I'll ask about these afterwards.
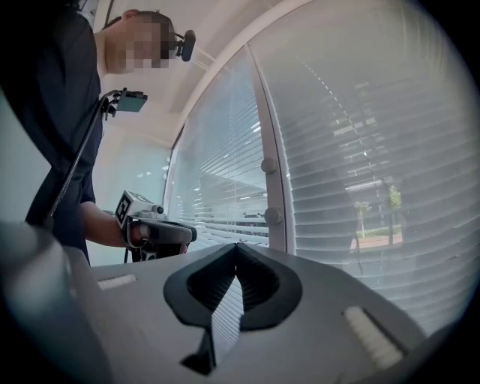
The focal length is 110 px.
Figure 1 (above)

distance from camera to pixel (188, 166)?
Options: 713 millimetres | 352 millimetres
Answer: 713 millimetres
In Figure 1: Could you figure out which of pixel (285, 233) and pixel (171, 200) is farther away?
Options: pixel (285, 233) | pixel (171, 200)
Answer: pixel (171, 200)
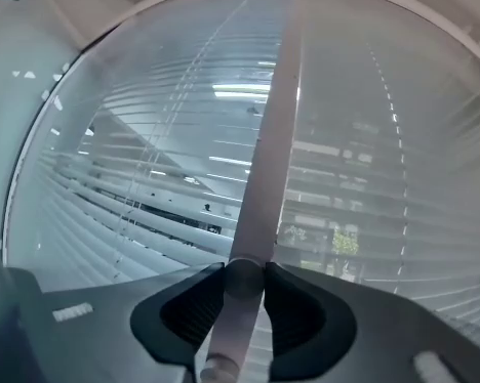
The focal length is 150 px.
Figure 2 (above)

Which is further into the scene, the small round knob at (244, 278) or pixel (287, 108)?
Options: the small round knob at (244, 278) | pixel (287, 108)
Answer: pixel (287, 108)
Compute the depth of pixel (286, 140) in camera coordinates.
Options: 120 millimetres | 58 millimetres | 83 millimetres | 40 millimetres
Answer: 120 millimetres
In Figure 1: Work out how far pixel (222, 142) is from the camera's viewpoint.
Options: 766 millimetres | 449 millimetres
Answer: 449 millimetres
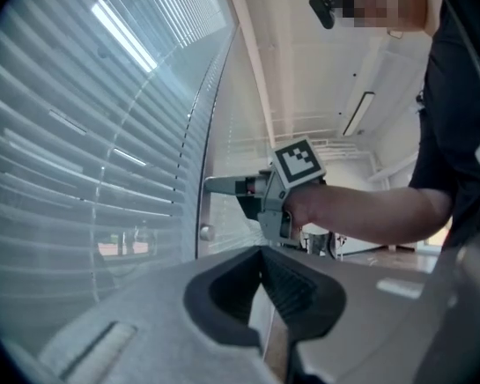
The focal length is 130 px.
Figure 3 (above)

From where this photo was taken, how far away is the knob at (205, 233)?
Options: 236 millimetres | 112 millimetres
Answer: 236 millimetres
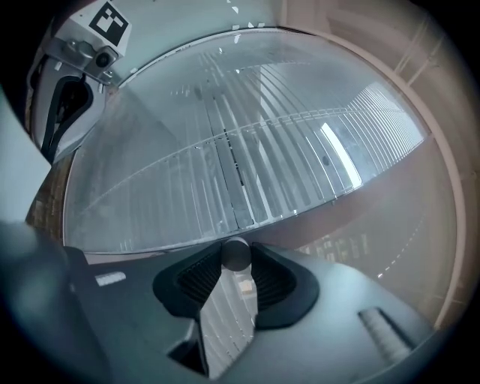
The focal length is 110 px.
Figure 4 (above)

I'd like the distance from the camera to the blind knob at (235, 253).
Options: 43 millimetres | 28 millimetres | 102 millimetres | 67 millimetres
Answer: 102 millimetres
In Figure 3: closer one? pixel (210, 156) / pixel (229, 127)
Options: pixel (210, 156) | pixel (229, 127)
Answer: pixel (210, 156)
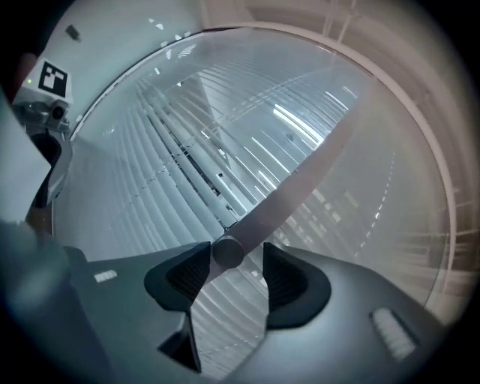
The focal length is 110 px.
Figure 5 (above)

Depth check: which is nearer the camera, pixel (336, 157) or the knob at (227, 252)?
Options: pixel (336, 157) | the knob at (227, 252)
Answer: the knob at (227, 252)
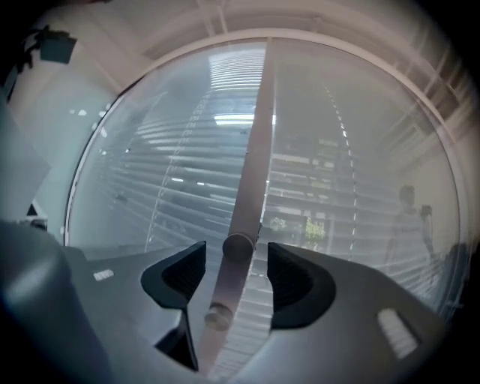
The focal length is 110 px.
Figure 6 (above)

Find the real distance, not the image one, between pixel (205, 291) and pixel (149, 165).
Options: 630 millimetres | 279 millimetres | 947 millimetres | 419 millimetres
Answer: 279 millimetres
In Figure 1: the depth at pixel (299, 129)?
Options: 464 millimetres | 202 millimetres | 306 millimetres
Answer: 202 millimetres
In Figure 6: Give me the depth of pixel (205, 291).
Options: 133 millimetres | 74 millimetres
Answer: 133 millimetres
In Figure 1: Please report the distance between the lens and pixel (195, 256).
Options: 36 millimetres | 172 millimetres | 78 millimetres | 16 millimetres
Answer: 78 millimetres
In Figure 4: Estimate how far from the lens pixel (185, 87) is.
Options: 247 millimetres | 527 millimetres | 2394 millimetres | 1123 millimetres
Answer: 247 millimetres
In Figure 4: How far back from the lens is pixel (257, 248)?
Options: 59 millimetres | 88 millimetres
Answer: 88 millimetres
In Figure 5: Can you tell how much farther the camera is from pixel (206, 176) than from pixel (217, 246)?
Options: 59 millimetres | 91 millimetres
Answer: 59 millimetres
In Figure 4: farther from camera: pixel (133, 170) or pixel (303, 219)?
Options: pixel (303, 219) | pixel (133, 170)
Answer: pixel (133, 170)
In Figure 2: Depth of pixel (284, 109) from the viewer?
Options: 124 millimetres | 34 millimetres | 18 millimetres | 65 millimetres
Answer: 124 millimetres
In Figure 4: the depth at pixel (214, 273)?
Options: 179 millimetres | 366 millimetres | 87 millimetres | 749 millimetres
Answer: 87 millimetres
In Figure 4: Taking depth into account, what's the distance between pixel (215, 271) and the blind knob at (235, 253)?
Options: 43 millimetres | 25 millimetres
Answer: 25 millimetres
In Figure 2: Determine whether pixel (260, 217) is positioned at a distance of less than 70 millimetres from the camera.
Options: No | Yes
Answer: No
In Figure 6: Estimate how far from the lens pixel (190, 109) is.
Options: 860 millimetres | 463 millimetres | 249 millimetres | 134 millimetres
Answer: 249 millimetres
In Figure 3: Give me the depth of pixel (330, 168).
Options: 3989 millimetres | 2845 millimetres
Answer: 2845 millimetres
